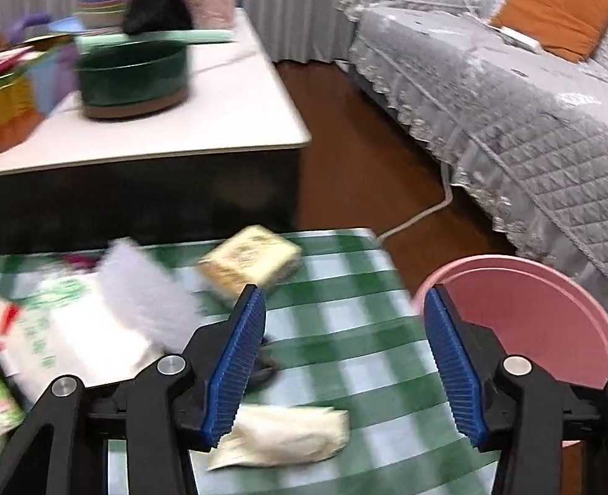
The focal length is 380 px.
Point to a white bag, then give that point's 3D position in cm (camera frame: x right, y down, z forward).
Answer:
(62, 337), at (-15.9, 6.4, 20.9)

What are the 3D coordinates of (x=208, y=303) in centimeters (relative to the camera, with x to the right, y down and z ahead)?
(-8.0, 4.8, 30.9)

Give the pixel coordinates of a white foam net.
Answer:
(139,294)

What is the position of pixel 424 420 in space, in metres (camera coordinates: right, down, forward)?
(0.079, 0.122, 0.234)

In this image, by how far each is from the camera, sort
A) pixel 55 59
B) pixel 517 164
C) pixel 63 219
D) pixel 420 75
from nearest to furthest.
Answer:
pixel 63 219 → pixel 55 59 → pixel 517 164 → pixel 420 75

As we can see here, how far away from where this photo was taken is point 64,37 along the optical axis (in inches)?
16.02

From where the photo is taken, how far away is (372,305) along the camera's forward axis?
1.032 feet

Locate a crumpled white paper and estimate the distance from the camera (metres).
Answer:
(285,433), 0.192 metres

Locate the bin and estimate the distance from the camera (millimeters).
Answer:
(543, 319), 411 millimeters

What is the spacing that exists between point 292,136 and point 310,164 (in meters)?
0.814

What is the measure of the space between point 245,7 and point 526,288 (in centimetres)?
198.9

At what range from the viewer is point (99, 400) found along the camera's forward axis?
0.076m

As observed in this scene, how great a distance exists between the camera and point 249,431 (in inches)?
7.58

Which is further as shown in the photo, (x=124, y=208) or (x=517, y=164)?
(x=517, y=164)

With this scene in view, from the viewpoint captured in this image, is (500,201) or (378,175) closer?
(500,201)

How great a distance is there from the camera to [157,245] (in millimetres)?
352

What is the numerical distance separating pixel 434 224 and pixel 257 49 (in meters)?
0.601

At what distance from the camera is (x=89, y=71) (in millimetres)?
309

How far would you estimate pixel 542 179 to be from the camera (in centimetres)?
62.8

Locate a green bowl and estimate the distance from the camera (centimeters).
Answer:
[133, 77], 31.9 centimeters

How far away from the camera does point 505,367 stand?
0.074 metres

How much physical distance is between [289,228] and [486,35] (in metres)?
1.119

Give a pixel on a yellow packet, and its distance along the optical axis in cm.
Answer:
[250, 263], 31.0 cm
